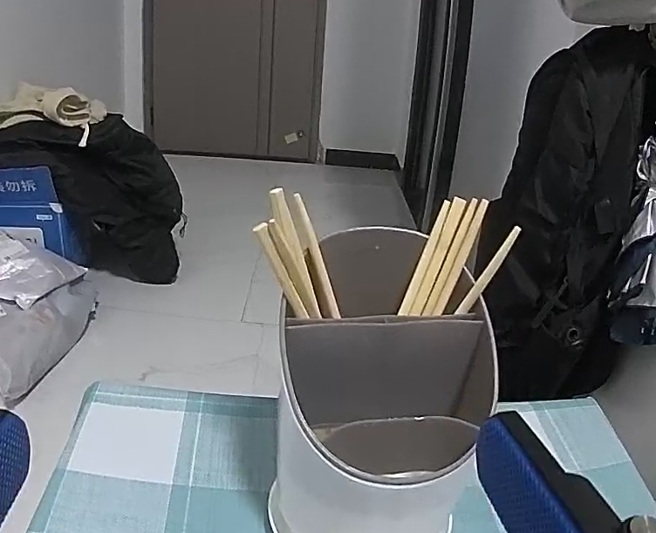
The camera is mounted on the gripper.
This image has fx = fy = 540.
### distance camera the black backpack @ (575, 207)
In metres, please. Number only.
0.510

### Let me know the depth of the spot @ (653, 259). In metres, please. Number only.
0.464

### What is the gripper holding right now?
Nothing

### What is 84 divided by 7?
12

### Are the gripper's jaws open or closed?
Open

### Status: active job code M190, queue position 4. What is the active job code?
M190

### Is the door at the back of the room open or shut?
Shut

